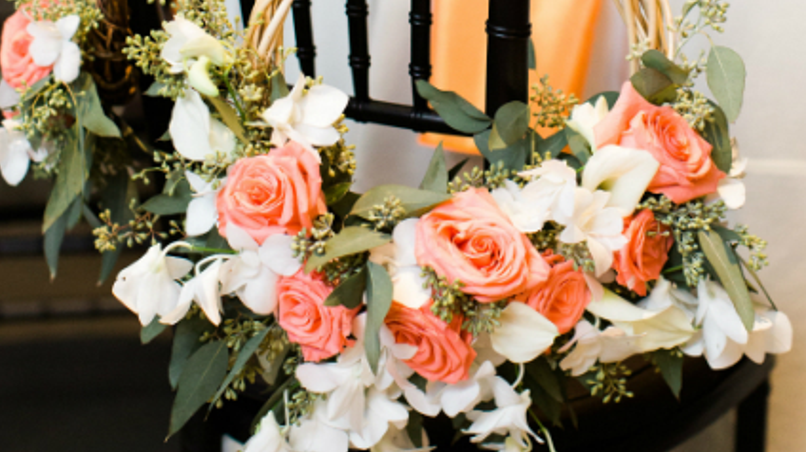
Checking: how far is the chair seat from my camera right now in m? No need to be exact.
around 1.2 m
